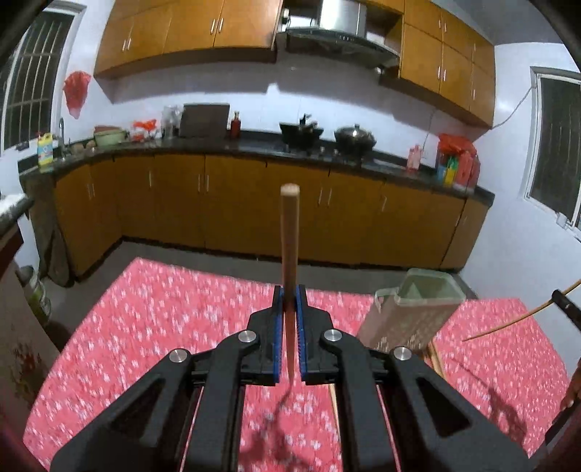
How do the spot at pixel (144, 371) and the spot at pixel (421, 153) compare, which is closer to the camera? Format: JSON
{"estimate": "spot at pixel (144, 371)"}
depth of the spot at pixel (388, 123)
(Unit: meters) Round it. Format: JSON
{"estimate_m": 1.6}
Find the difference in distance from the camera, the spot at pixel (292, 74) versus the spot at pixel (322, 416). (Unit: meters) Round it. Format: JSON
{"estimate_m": 1.3}
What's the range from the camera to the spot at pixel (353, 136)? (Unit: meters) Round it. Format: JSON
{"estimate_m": 1.4}
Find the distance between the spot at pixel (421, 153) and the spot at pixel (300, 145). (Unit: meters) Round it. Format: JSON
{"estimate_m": 1.2}
